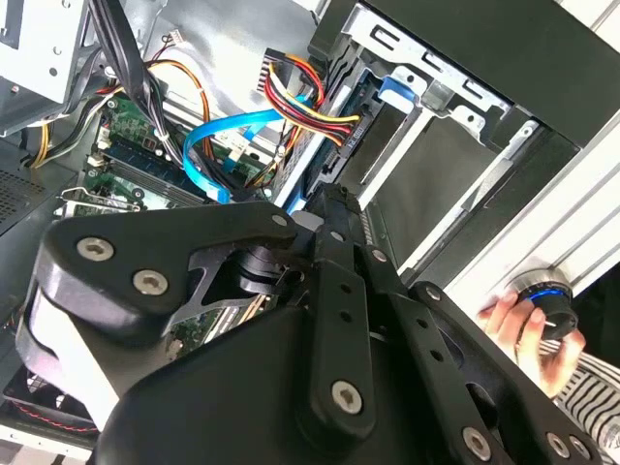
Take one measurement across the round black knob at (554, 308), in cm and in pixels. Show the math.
Real span ≈ 7.5 cm
Endpoints: (529, 271), (570, 332)
Apparent span = √((570 − 529)² + (332 − 271)²) = 73 px
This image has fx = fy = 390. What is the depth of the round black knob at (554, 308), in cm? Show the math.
Distance = focal length × real span / apparent span = 390 × 7.5 / 73 = 40.1 cm
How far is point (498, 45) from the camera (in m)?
0.151
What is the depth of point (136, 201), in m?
0.370
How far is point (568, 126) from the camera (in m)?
0.168
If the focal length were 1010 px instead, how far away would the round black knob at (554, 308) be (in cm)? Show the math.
Distance = focal length × real span / apparent span = 1010 × 7.5 / 73 = 103.8 cm
